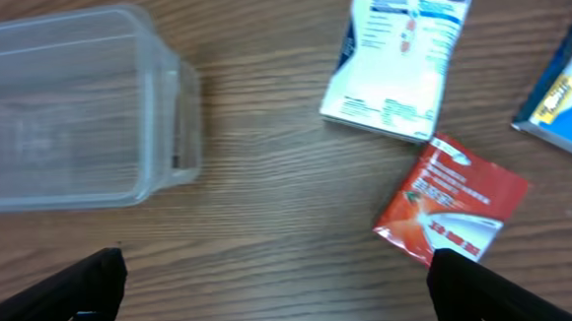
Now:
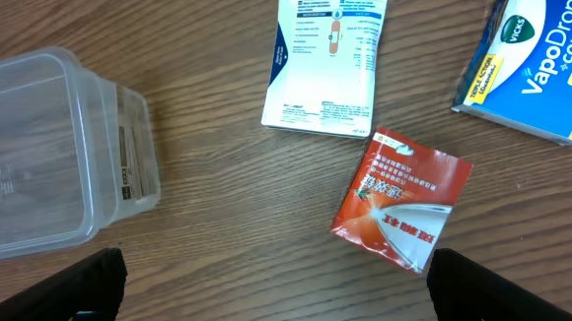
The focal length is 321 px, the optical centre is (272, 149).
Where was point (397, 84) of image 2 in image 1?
[459, 93]
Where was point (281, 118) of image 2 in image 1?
[341, 110]
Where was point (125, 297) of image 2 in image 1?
[147, 267]
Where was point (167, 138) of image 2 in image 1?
[213, 114]
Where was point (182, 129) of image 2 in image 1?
[230, 107]
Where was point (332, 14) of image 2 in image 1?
[408, 12]
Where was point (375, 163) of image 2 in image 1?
[429, 168]
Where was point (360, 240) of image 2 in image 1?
[402, 243]
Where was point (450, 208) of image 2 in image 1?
[500, 224]
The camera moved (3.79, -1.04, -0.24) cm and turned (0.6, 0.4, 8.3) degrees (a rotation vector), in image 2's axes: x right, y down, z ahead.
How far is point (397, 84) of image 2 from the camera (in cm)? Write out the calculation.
In image 1: (459, 93)
Lens distortion: small
With the camera's turn undone = (459, 93) rotated by (-0.6, -0.4, -8.3) degrees = (446, 71)
Disparity in x = 446 - 397 = 49 px
Pixels from centre = 446 - 272 = 174 px
Depth = (focal length · move right - pixels from centre · move ahead) / disparity = (321 · 3.79 - 174 · (-0.24)) / 49 = (1216.59 - (-41.76)) / 49 = 1258.35 / 49 = 25.7 cm
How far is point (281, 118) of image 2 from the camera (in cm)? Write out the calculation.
In image 1: (341, 110)
Lens distortion: small
With the camera's turn undone = (341, 110) rotated by (-0.6, -0.4, -8.3) degrees = (332, 104)
Disparity in x = 332 - 281 = 51 px
Pixels from centre = 332 - 272 = 60 px
Depth = (focal length · move right - pixels from centre · move ahead) / disparity = (321 · 3.79 - 60 · (-0.24)) / 51 = (1216.59 - (-14.4)) / 51 = 1230.99 / 51 = 24.1 cm
